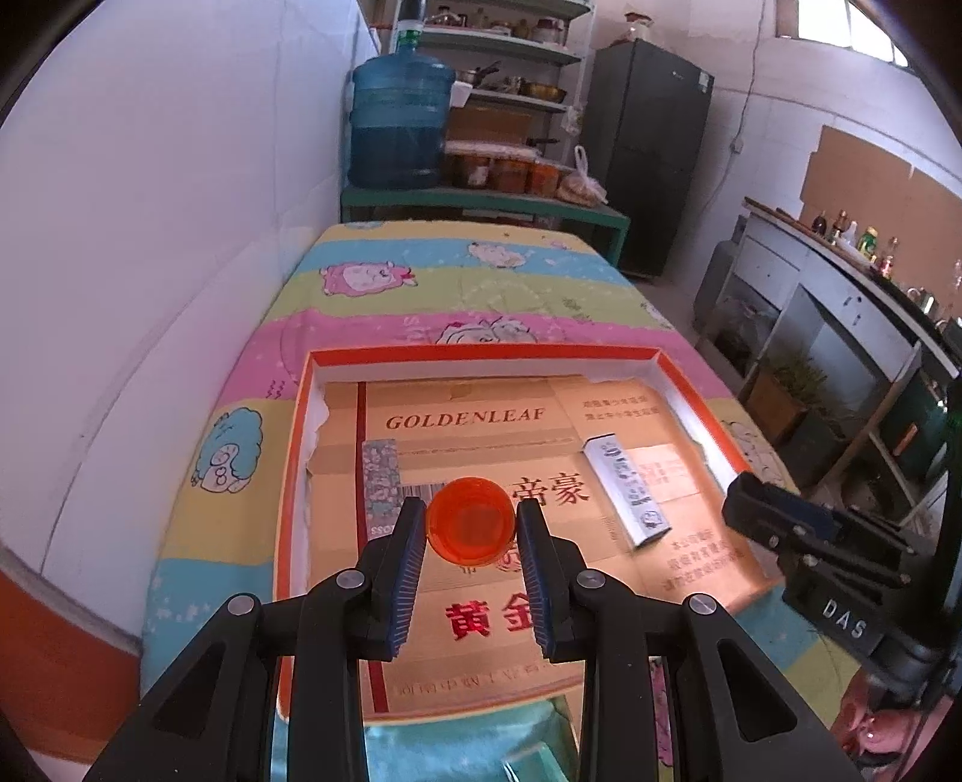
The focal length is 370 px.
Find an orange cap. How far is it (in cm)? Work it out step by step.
Location: (472, 514)
Opposite edges: (470, 477), (470, 566)
Apparent size = 566 - 477 = 89 px
Real size ~ 3.0 cm
Distance from the camera = focal length * real size / apparent size = 370 * 3.0 / 89 = 12.5 cm
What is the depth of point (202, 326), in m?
0.226
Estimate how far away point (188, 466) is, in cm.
20.1
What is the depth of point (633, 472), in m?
0.223
